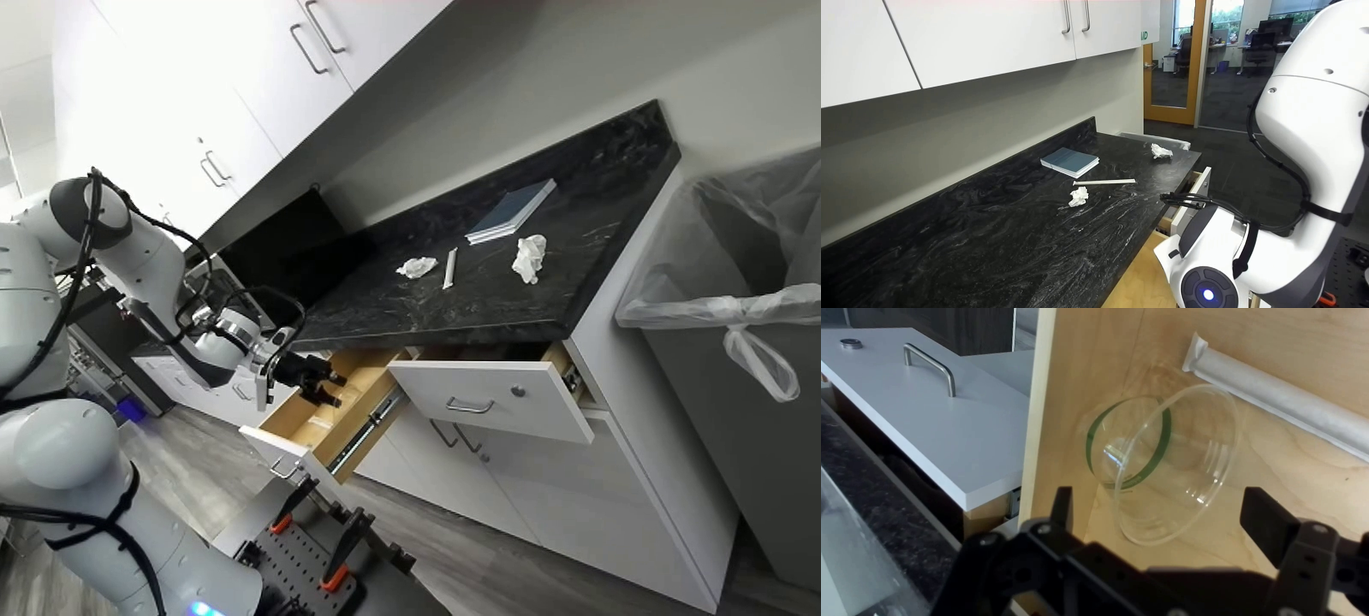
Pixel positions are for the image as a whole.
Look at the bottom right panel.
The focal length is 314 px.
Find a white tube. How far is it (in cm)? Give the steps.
Location: (1275, 395)
Edge pixels: (1273, 414), (1288, 384)
Apparent span = √((1288 - 1273)² + (414 - 384)²) = 34 px
Physical span ≈ 1.8 cm
Depth = focal length · physical span / apparent span = 314 · 1.8 / 34 = 16.6 cm
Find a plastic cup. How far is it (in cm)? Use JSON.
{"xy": [1170, 466], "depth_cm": 24.0}
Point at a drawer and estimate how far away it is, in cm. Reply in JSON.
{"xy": [1069, 360], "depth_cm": 17.2}
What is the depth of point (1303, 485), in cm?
19.0
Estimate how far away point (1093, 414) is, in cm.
21.5
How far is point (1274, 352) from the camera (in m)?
0.175
